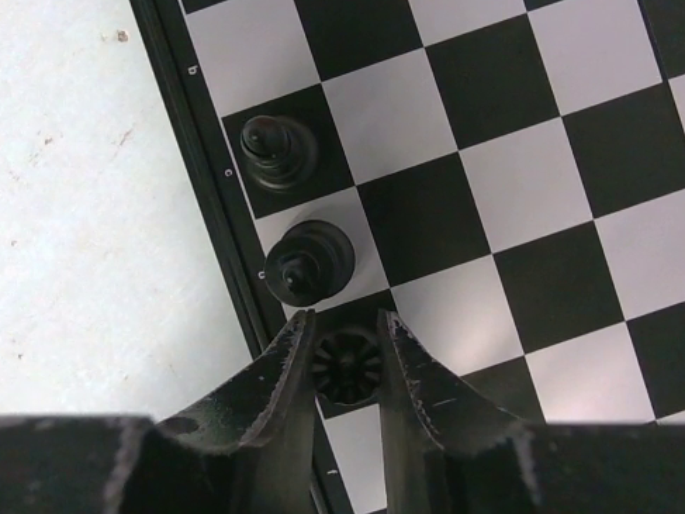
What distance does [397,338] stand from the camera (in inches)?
4.66

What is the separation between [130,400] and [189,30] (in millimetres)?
135

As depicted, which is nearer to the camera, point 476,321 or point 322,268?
point 322,268

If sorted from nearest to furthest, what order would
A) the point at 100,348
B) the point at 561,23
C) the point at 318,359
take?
the point at 318,359, the point at 561,23, the point at 100,348

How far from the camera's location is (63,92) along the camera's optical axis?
204mm

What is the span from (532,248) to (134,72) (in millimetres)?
155

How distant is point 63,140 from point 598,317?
200 millimetres

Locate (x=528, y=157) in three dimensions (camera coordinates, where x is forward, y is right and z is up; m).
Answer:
(0.179, 0.061, 0.033)

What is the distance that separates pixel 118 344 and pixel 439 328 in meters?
0.12

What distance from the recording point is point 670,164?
178 mm

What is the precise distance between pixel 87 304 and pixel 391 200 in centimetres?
12.0

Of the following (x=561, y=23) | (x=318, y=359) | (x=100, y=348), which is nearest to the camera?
(x=318, y=359)

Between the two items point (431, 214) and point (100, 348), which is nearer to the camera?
point (431, 214)

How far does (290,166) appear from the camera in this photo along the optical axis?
16.4 centimetres

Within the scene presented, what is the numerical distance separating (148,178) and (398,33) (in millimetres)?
103

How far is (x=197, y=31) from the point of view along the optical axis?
18.1 cm

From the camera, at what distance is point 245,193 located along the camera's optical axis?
18.3 centimetres

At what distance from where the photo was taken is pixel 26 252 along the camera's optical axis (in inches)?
8.14

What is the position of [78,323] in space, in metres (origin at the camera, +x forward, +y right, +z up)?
(0.207, -0.099, -0.025)

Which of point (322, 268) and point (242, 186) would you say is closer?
point (322, 268)

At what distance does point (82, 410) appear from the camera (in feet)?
0.69

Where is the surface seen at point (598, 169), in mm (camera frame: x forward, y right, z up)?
(179, 84, 29)

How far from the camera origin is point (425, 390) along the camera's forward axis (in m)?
0.09
